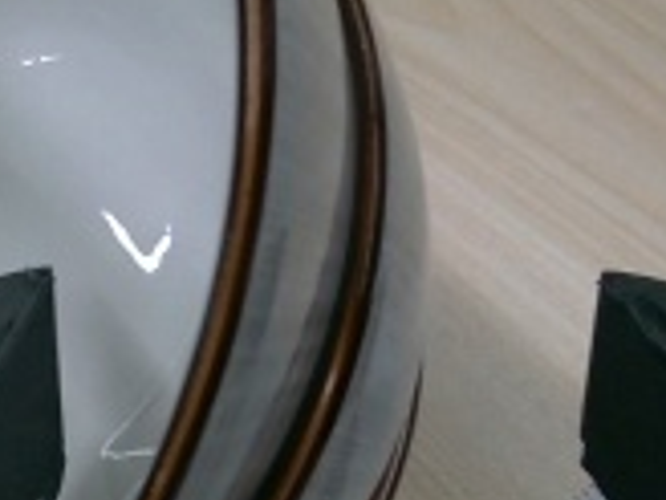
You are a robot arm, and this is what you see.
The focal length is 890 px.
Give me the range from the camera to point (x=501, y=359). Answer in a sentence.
Relative to the camera, point (x=501, y=359) sits at a depth of 18.5 cm.
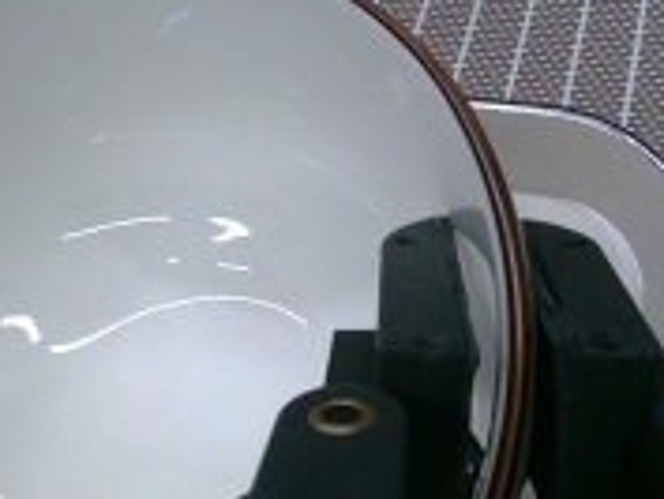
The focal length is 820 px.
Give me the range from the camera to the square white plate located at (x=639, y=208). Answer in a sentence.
Relative to the camera, the square white plate located at (x=639, y=208) sits at a depth of 14.2 cm.
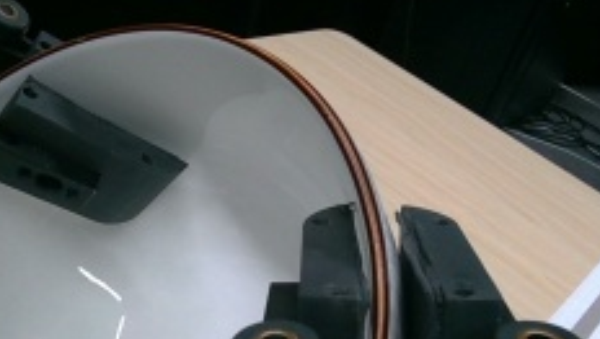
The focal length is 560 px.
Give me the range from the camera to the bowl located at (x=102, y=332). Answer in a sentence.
Relative to the camera, the bowl located at (x=102, y=332) sits at a depth of 16.2 cm.
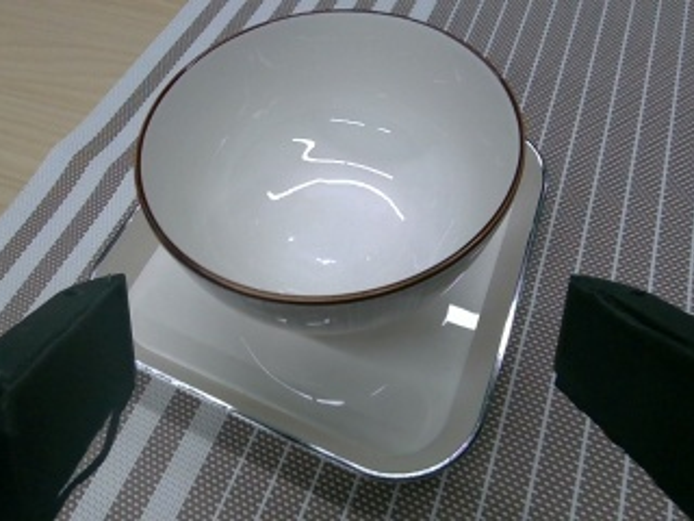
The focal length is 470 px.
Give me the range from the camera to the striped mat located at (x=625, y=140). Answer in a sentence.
Relative to the camera, the striped mat located at (x=625, y=140) sits at a depth of 22.5 cm.
